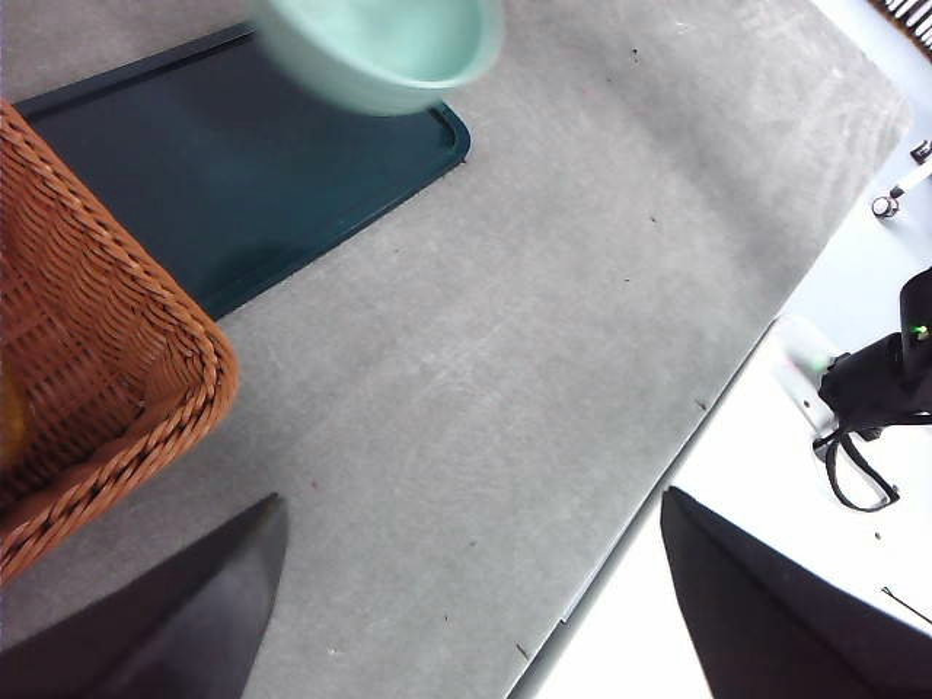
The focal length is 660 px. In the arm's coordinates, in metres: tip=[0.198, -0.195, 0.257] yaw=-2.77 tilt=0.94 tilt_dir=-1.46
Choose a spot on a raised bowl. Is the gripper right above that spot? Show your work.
Raised bowl: pixel (386, 50)
Spot straight below the gripper: (320, 653)
Gap right in the image: about -0.010 m, after correcting for the viewing angle (in raw pixels, the point is right of the landing spot)
Gap up in the image: about 0.313 m
Image right, in the arm's axes = (cos(yaw), sin(yaw)) = (cos(-2.77), sin(-2.77)) = (-0.932, -0.363)
Image up, in the arm's axes = (-sin(yaw), cos(yaw)) = (0.363, -0.932)
Move = gap right * image right + gap up * image up = -0.010 * (-0.932, -0.363) + 0.313 * (0.363, -0.932) = (0.123, -0.288) m
Goal = tip + move = (0.198, -0.195) + (0.123, -0.288) = (0.321, -0.483) m
Distance to move = sqrt(0.123^2 + (-0.288)^2) = 0.313 m
Lined up (within 0.02 m)? 0.313 >= 0.02, so no
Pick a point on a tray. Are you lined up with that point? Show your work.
Tray: pixel (220, 176)
Spot straight below the gripper: (320, 653)
Gap right in the image: about -0.092 m
Gap up in the image: about 0.257 m
Image right, in the arm's axes = (cos(yaw), sin(yaw)) = (cos(-2.77), sin(-2.77)) = (-0.932, -0.363)
Image up, in the arm's axes = (-sin(yaw), cos(yaw)) = (0.363, -0.932)
Move = gap right * image right + gap up * image up = -0.092 * (-0.932, -0.363) + 0.257 * (0.363, -0.932) = (0.179, -0.206) m
Goal = tip + move = (0.198, -0.195) + (0.179, -0.206) = (0.377, -0.401) m
Distance to move = sqrt(0.179^2 + (-0.206)^2) = 0.273 m
Lined up (within 0.02 m)? 0.273 >= 0.02, so no
